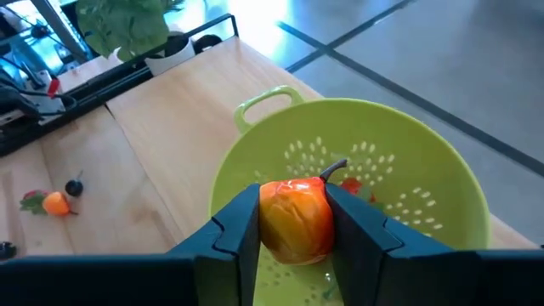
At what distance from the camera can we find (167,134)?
0.972 feet

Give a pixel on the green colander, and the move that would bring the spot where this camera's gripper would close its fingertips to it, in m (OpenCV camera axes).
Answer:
(400, 162), offset (0.082, -0.011, 0.086)

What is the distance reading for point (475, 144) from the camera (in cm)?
140.8

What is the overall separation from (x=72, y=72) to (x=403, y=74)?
70.07 inches

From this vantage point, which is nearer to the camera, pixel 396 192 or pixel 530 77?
pixel 396 192

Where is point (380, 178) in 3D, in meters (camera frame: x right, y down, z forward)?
(0.083, 0.019, 0.208)

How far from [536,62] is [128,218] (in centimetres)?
237.7

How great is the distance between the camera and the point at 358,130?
0.674 ft

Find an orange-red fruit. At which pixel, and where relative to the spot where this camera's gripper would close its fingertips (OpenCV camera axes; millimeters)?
(293, 203), offset (-3, -3, -23)

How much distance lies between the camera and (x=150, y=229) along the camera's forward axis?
15.42 inches

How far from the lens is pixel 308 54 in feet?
6.643

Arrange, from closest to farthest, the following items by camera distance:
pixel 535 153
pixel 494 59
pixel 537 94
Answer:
pixel 535 153
pixel 537 94
pixel 494 59

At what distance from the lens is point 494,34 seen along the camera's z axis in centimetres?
192.6

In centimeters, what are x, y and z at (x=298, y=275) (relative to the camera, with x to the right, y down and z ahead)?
(1.9, 7.9, 17.7)

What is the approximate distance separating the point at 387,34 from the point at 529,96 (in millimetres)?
968

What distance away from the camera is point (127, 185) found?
1.449ft

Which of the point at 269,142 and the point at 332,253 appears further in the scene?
the point at 269,142

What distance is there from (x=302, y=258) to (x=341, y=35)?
90.79 inches

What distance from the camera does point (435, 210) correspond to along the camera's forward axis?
0.174m
